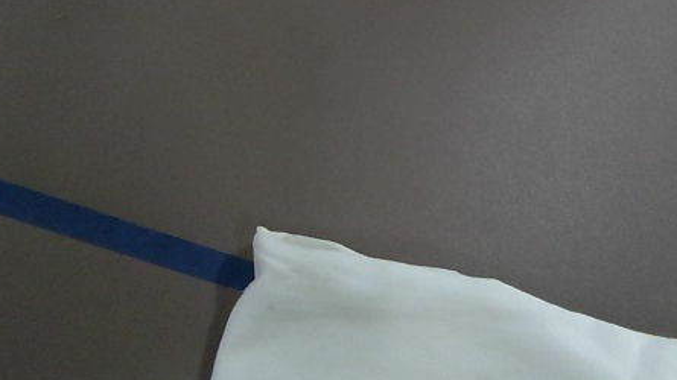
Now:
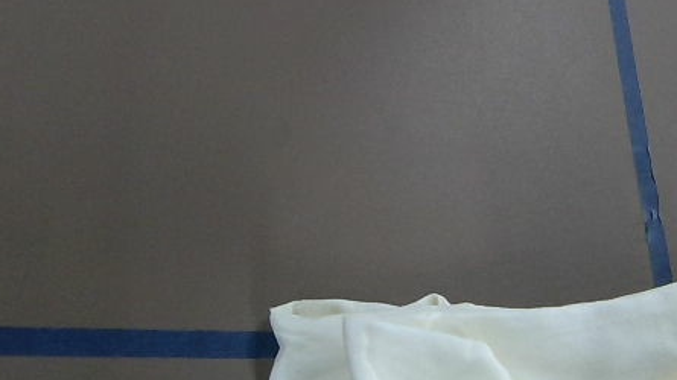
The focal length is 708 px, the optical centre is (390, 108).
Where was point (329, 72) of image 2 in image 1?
[394, 7]
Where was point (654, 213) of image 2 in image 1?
out of view
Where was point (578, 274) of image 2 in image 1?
[633, 306]
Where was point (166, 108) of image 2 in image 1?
out of view
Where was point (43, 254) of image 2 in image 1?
[23, 99]
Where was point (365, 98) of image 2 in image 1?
[428, 44]
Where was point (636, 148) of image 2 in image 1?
out of view
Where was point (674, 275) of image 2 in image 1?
out of view
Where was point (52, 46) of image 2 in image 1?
out of view
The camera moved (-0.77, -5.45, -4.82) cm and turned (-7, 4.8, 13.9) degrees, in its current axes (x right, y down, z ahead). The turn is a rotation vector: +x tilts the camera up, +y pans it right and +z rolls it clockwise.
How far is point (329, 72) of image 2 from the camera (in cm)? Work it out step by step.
Same point in image 1: (394, 7)
Lens distortion: small
With the camera's turn undone = (394, 7) rotated by (7, -4.8, -13.9) degrees = (299, -74)
Disparity in y = -74 − 72 = -146 px
Pixels from centre = -74 − 108 = -182 px
Depth = (focal length × move down − pixels from centre × move ahead) / disparity = (708 × (-5.45) − (-182) × (-4.82)) / (-146) = (-3858.6 − 877.24) / (-146) = -4735.84 / (-146) = 32.4 cm
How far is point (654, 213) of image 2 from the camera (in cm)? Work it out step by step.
Same point in image 1: out of view, so can't triangulate
Estimated depth ≈ 33.6 cm
